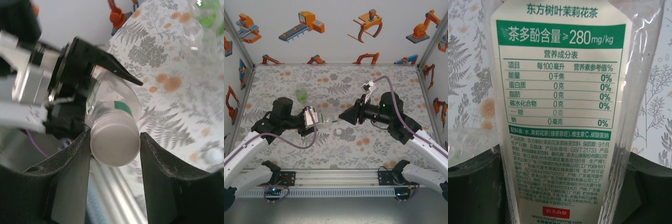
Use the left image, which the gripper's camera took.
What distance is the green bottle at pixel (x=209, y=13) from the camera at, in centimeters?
Its depth is about 36.8 centimeters.
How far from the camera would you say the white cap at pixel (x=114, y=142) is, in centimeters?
Looks like 13.5 centimeters.
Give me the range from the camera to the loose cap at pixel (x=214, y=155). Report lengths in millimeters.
354 millimeters, roughly.
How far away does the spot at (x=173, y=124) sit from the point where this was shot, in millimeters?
The depth is 432 millimeters.
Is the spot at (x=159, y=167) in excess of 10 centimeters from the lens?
No.
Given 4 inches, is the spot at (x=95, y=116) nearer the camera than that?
No.
